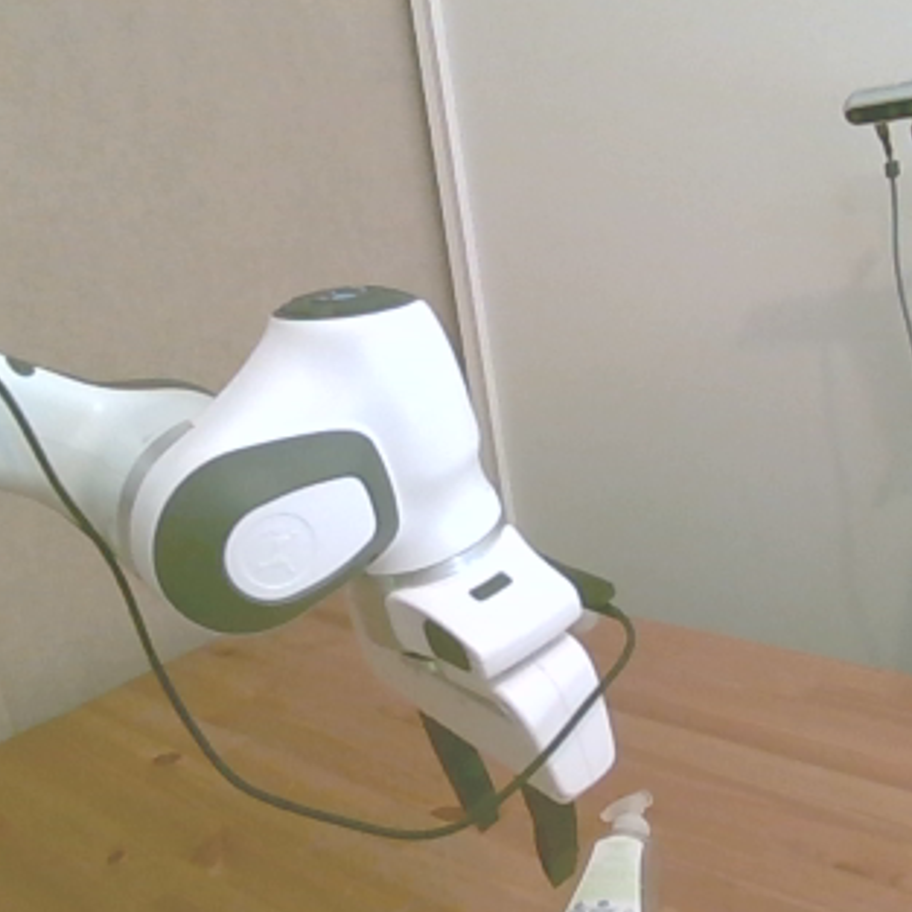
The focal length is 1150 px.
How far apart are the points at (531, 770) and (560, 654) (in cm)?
6.7
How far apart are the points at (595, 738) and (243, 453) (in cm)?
21.8
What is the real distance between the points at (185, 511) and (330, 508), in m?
0.06
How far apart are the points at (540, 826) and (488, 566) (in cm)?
15.5
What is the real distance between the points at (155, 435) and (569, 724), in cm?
23.5
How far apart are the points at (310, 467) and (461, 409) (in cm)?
8.9
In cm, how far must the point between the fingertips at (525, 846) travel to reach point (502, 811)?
3.2
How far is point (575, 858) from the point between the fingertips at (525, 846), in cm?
4.2
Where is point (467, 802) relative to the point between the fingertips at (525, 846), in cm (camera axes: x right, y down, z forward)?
-3.5, -2.2, 1.3
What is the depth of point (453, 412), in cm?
54.7
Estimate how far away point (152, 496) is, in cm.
49.1
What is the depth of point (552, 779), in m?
0.56
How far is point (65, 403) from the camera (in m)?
0.55
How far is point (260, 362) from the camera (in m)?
0.52
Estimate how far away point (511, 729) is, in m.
0.57
